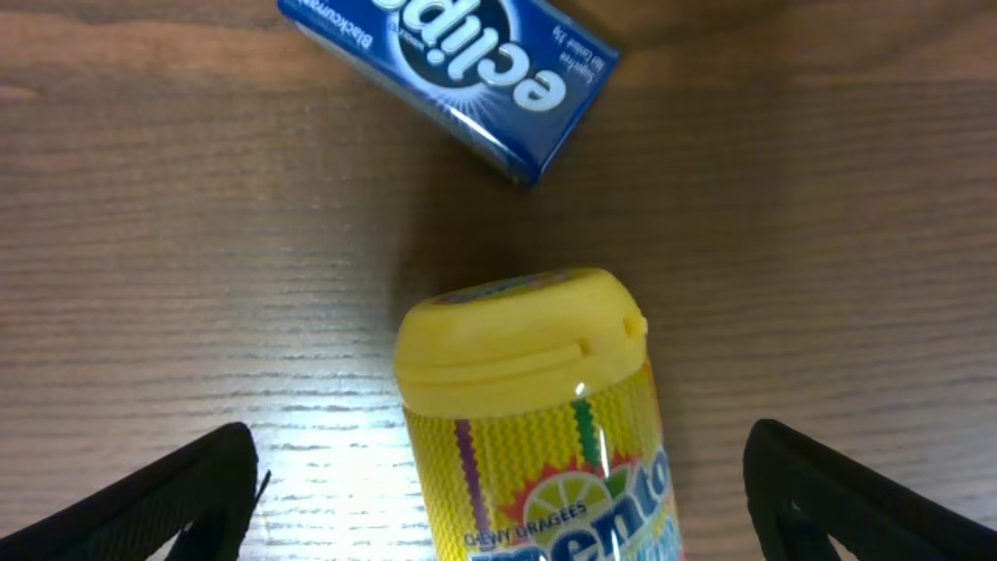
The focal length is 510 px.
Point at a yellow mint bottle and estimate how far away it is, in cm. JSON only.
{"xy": [530, 421], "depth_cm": 9.2}
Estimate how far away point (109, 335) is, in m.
0.148
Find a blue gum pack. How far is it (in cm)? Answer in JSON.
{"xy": [454, 55], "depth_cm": 12.0}
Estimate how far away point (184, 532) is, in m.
0.083
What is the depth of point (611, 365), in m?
0.096
